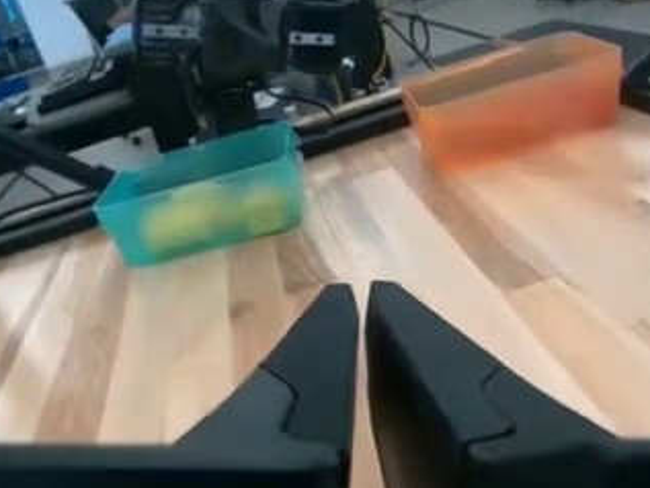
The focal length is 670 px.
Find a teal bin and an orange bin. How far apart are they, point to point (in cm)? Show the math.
Teal bin: at (216, 195), depth ≈ 59.6 cm
Orange bin: at (530, 93), depth ≈ 61.1 cm
Gap in the image plane ≈ 30.0 cm
Depth gap = 61.1 - 59.6 = 1.5 cm
Straight-line distance = √(gap in the image plane² + depth gap²) = √(30.0² + 1.5²) = 30.0 cm
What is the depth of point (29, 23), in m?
4.22
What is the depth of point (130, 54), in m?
1.14
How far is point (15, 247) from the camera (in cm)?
76.5
